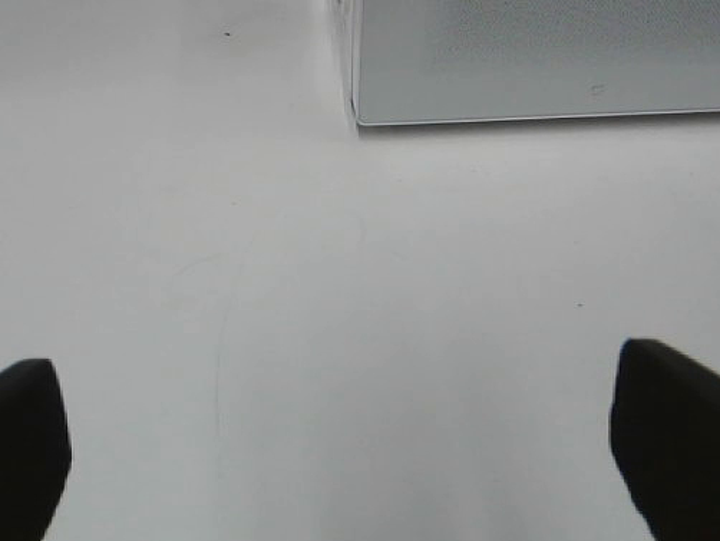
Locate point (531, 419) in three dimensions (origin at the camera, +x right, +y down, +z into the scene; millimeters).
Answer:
(92, 80, 389)

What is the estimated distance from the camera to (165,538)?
346 millimetres

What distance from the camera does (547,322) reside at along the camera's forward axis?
428mm

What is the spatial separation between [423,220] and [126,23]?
1.171 feet

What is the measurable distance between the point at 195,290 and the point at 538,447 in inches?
8.71

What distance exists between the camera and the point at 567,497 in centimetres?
36.2

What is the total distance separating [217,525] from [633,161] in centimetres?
37.5

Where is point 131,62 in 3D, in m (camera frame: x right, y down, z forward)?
(-0.196, -0.178, 0.599)

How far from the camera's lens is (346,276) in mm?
451

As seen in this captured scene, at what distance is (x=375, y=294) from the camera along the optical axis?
0.441 meters

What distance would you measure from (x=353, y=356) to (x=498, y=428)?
8.9 centimetres

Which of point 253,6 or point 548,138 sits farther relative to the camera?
point 253,6

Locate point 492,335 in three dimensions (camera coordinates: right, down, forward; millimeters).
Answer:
(78, 38, 423)

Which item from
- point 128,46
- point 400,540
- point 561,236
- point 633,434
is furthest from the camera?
point 128,46

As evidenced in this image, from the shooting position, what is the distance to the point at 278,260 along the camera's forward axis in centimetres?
45.8

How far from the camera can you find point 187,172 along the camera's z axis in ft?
1.677

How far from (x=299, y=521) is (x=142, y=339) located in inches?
5.69

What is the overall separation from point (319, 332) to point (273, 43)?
31.2cm

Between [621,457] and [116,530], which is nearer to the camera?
[621,457]

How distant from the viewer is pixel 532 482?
0.367 m

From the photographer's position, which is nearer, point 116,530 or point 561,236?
point 116,530

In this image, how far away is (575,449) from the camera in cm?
37.8

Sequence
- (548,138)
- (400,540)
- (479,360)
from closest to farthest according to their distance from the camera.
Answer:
(400,540)
(479,360)
(548,138)
